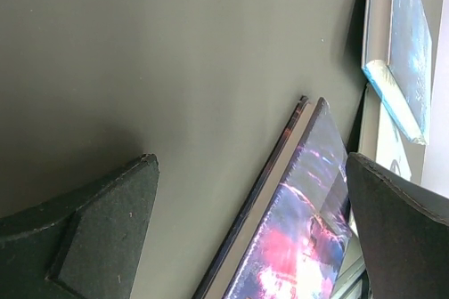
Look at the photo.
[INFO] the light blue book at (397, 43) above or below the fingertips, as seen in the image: Above
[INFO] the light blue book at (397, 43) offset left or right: Right: 12.6 cm
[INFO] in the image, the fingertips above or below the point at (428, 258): Above
